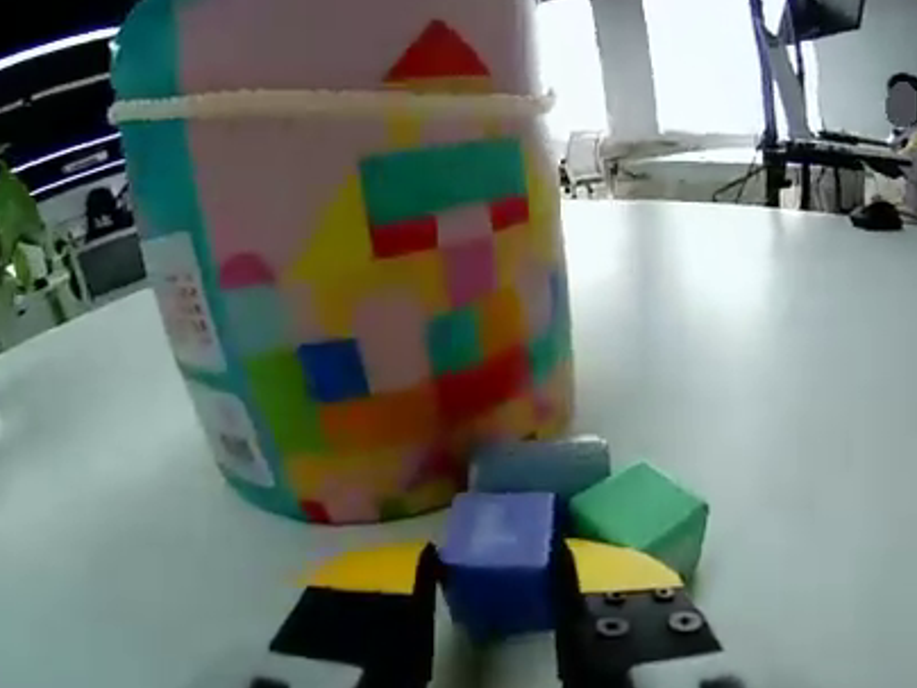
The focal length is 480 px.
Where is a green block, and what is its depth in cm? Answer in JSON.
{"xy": [643, 516], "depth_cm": 11.5}
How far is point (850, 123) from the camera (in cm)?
297.7
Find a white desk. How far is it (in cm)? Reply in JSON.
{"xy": [815, 375], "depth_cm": 21.1}
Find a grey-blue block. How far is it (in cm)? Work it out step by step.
Pixel: (543, 466)
Opposite edges: (473, 468), (609, 468)
Size in pixels = 609 - 473 = 136 px
True size: about 4.3 cm
Distance from the camera = focal length * true size / size in pixels = 480 * 4.3 / 136 = 15.2 cm
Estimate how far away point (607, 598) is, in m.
0.083
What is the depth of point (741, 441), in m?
0.179
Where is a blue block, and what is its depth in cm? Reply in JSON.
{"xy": [500, 557], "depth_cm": 10.8}
